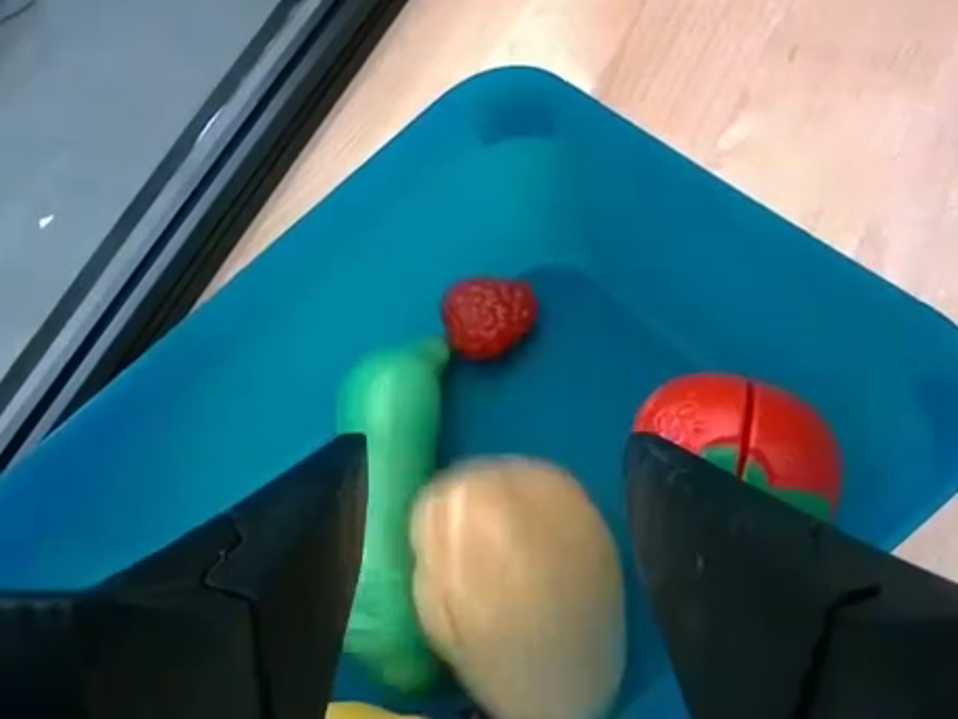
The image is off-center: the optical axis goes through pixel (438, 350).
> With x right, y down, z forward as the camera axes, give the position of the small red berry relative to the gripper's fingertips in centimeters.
0.3, -2.9, 7.4
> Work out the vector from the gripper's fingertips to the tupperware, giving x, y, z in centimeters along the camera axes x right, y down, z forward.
6.1, -2.0, 0.6
